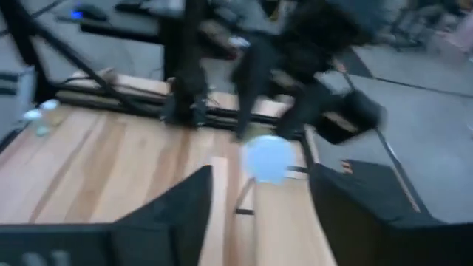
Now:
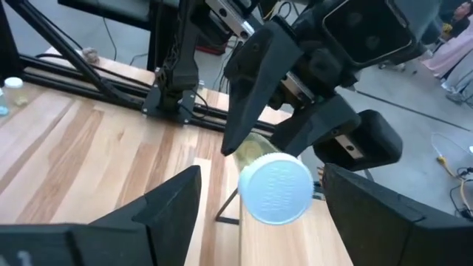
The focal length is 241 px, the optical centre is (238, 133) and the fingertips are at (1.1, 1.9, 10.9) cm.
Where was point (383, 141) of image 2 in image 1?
[362, 112]
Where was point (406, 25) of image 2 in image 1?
[353, 22]
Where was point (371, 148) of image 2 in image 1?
[357, 120]
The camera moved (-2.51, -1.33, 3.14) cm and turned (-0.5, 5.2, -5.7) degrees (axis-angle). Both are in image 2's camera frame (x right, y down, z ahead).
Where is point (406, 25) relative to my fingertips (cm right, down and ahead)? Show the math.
Same point in image 1: (353, 22)
Lens distortion: small
Corrected for the turn = (353, 22) rotated by (0.5, -5.2, 5.7) degrees = (338, 34)
Shift in x = 338 - 406 = -68 px
Pixels from centre = 338 - 238 = 100 px
Depth = (focal length * move right - pixels from centre * move ahead) / shift = (241 * (-2.51) - 100 * 3.14) / (-68) = (-604.91 - 314) / (-68) = -918.91 / (-68) = 13.5 cm
Right of the camera ≈ 9.5 cm
Down from the camera ≈ -6.2 cm
From the fingertips = (right, down, depth) - fingertips = (9.5, -6.2, 13.5) - (1.1, 1.9, 10.9) = (8.4, -8.1, 2.6) cm
Between the fingers? no
